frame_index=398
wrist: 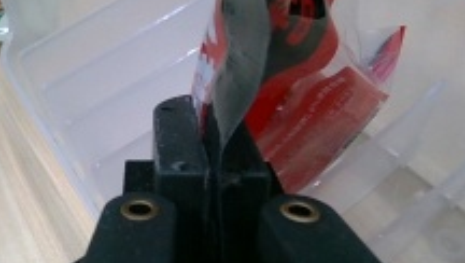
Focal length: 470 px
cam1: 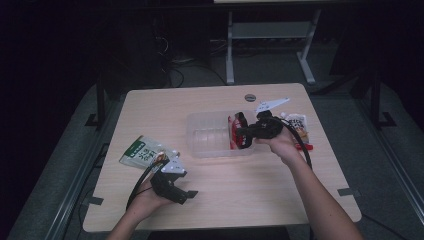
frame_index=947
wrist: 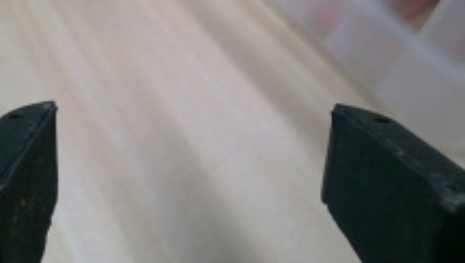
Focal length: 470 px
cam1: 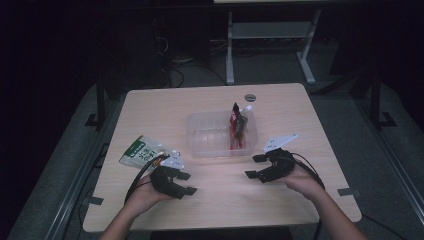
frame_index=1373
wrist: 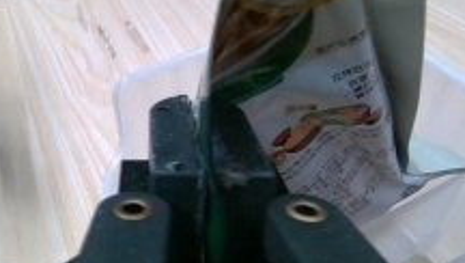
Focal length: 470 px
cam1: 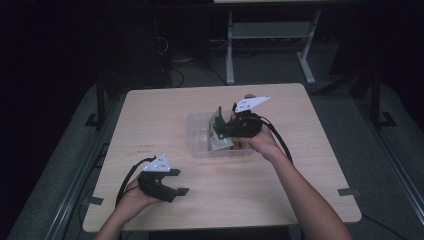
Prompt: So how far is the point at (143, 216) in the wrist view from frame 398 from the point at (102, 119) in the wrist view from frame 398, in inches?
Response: 5

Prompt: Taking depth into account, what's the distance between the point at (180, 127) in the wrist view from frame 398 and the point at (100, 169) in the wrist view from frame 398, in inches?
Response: 3

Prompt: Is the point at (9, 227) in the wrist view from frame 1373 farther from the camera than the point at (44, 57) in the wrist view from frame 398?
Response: yes

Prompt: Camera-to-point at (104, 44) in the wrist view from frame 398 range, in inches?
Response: 9

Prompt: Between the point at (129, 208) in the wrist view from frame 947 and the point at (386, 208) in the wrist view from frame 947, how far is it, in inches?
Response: 4

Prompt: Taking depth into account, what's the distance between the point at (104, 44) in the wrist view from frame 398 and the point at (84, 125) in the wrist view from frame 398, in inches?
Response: 2

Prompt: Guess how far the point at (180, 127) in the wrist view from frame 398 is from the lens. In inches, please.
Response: 4

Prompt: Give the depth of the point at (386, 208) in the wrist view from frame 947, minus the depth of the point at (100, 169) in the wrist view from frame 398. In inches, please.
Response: -3

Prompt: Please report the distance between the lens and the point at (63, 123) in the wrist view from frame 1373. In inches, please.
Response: 12

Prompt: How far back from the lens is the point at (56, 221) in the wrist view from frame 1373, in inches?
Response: 10

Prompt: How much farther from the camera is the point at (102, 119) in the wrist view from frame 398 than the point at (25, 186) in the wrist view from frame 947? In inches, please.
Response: 5

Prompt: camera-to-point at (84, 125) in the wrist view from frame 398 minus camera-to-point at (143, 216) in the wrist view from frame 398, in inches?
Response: 5

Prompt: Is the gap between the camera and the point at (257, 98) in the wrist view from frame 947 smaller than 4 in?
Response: no

